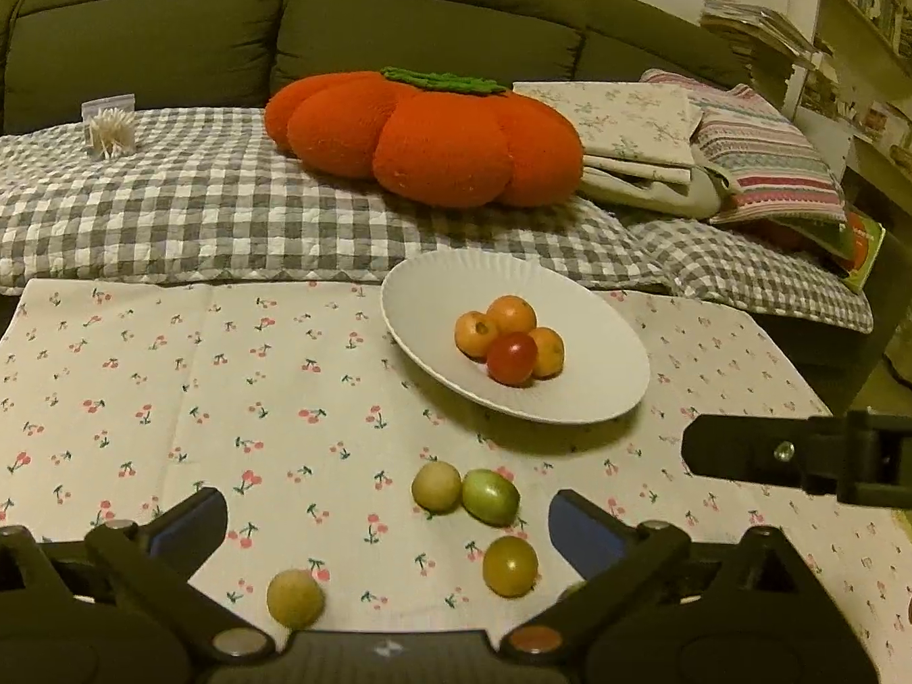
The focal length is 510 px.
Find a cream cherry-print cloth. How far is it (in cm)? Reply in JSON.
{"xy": [114, 398], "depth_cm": 30.6}
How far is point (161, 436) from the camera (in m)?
0.29
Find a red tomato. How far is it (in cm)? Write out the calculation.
Position in the image: (512, 355)
Opposite edges: (512, 333), (512, 385)
Size in pixels = 385 - 333 = 52 px
Physical size ≈ 3.6 cm
Distance from the camera = focal length × physical size / size in pixels = 510 × 3.6 / 52 = 35.3 cm
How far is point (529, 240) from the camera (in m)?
0.48
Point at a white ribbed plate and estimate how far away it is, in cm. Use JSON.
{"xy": [602, 380], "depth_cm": 35.1}
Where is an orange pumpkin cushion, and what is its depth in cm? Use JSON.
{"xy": [474, 144], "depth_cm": 41.9}
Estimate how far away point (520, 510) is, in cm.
27.9
